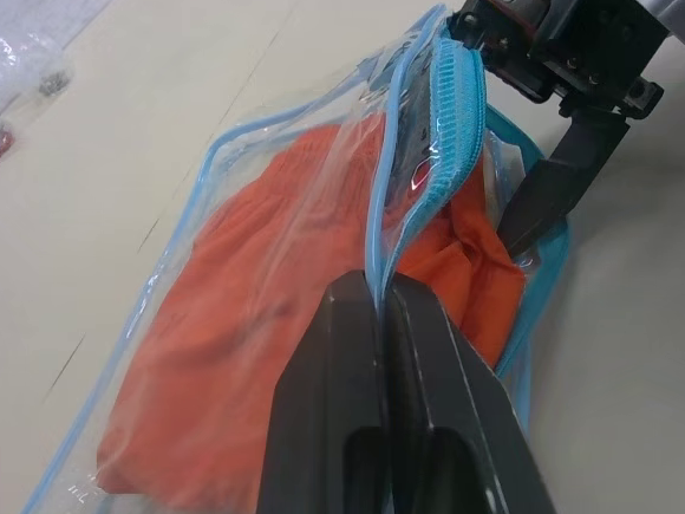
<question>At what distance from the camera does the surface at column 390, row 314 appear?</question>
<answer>Estimated at 7.7 centimeters.</answer>
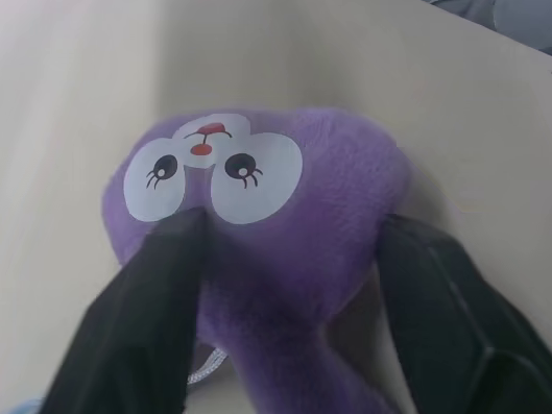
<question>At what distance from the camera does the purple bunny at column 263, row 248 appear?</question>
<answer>Estimated at 9.7 centimeters.</answer>
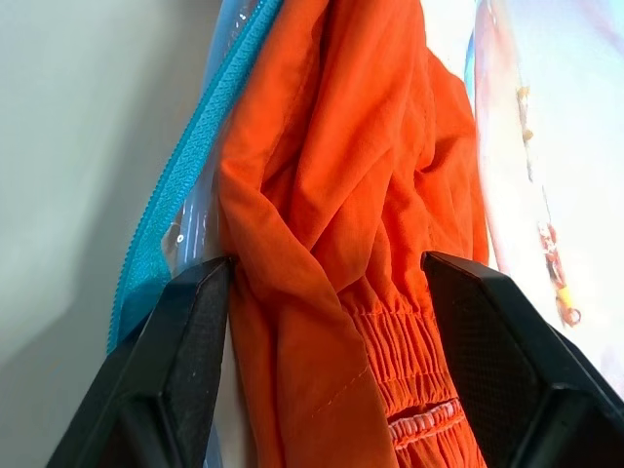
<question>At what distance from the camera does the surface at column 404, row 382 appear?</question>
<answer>Estimated at 11.2 centimeters.</answer>
